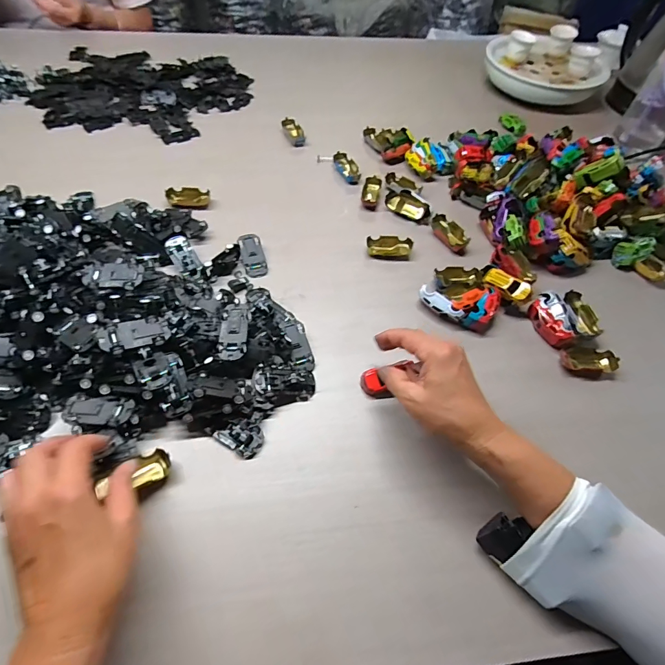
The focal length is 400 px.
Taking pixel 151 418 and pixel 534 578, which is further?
pixel 151 418

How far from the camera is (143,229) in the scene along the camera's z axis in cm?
53.1

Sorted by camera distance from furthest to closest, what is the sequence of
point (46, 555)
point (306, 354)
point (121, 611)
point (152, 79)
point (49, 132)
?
point (152, 79) → point (49, 132) → point (306, 354) → point (121, 611) → point (46, 555)

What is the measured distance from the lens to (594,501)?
312 millimetres

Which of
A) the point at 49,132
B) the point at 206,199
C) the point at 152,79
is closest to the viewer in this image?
the point at 206,199

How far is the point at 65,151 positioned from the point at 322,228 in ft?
1.477

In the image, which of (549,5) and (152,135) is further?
(549,5)

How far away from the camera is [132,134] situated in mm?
695

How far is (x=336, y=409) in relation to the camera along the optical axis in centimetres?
43.4

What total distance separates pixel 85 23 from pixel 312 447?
3.684 feet

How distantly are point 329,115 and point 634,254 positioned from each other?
0.561m

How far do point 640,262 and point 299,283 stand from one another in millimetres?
467

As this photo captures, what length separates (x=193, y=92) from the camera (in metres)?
0.775

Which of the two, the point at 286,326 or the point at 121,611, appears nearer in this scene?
the point at 121,611

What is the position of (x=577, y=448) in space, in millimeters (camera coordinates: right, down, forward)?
(306, 145, 506)

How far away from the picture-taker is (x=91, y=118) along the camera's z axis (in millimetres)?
710

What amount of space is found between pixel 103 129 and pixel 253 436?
2.069 ft

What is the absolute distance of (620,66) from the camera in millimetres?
850

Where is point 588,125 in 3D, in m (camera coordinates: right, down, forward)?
(0.485, -0.392, 0.764)

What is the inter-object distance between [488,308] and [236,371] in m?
0.308

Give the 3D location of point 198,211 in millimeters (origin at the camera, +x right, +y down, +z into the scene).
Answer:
(-195, -176, 589)

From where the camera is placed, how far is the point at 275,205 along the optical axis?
606mm

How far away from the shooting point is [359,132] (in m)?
0.737
